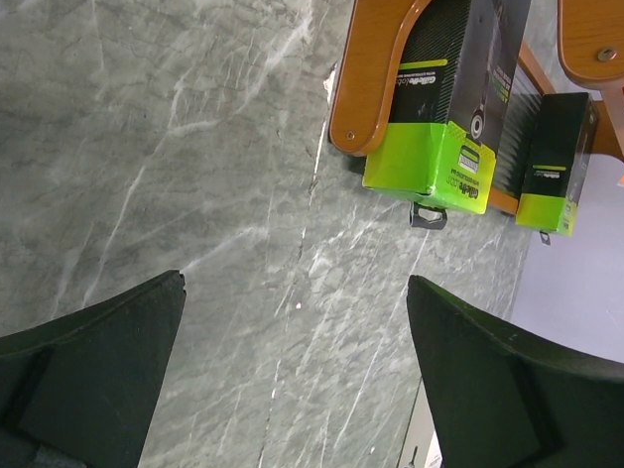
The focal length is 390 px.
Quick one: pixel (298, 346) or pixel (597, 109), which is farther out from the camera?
pixel (597, 109)
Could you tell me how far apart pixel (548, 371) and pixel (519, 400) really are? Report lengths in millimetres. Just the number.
11
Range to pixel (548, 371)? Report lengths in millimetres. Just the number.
61
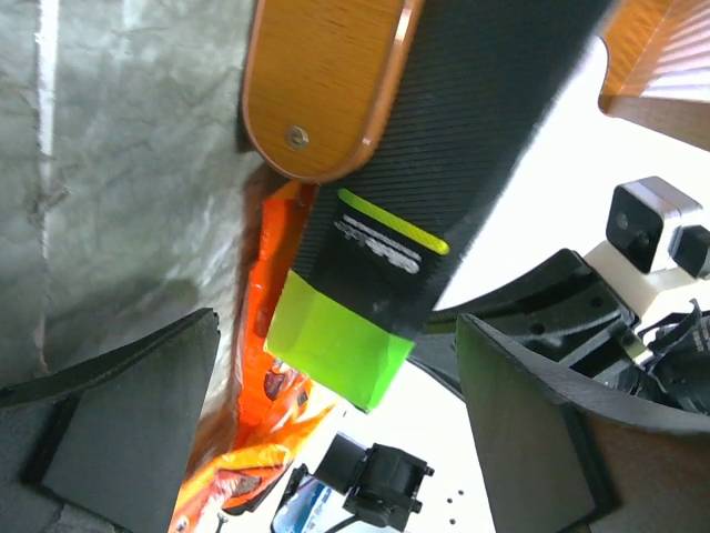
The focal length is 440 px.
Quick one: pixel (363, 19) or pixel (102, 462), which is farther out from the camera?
pixel (363, 19)
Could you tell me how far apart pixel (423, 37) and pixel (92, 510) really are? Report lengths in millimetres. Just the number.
126
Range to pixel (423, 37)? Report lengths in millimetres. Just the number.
109
